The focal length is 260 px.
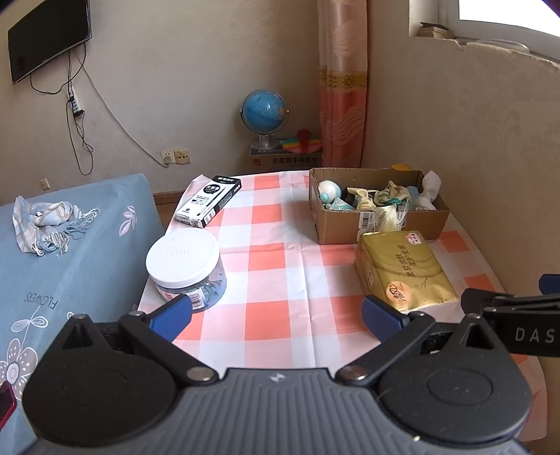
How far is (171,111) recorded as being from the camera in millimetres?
1193

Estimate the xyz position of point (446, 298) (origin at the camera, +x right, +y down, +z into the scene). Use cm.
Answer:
(19.2, 7.1, 24.5)

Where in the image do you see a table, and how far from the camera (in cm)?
(280,245), 41.9 cm

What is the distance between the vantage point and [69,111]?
104.5 cm

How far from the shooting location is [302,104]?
1227 millimetres

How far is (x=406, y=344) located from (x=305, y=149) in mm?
1165

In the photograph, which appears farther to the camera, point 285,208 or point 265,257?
point 285,208

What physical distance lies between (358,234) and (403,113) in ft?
1.555

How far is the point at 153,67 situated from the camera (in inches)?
40.21

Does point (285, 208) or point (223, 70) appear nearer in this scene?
point (285, 208)

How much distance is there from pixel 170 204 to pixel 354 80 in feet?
4.104

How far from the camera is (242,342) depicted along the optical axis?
0.953 feet

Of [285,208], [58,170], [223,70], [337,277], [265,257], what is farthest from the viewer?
[58,170]

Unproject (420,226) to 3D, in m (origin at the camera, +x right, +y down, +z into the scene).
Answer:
(0.235, -0.015, 0.382)

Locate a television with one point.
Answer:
(49,35)

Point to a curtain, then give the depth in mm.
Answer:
[343,81], 784 mm

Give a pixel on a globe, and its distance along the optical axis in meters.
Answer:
(264, 114), 1.059 meters

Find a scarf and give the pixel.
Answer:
(46, 219)

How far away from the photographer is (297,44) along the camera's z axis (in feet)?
3.347

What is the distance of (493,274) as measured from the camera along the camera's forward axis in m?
0.329

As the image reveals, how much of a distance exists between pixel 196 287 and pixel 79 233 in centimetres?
57.1

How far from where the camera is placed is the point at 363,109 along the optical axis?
872 mm

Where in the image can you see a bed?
(81, 245)
